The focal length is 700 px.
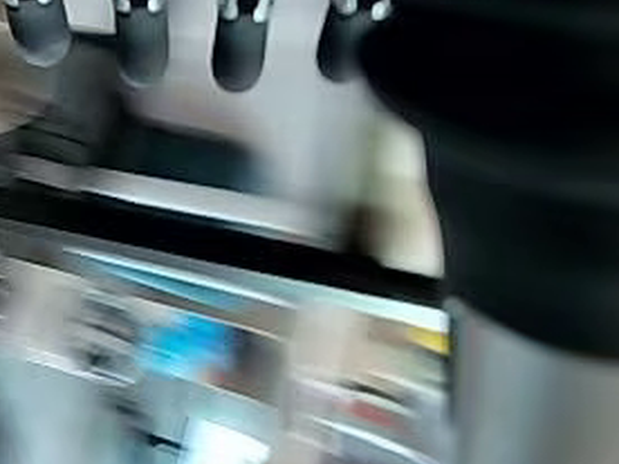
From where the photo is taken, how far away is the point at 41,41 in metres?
0.195

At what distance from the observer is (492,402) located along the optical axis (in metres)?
0.092

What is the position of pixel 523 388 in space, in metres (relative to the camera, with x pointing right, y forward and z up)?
(0.025, 0.087, -0.018)

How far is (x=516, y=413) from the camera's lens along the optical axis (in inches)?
3.56

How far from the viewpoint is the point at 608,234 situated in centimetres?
6.4

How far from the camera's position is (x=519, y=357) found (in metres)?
0.083

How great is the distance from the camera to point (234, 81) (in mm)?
177

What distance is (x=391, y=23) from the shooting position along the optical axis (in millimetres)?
64

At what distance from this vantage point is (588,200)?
0.061 meters

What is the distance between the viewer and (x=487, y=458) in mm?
100
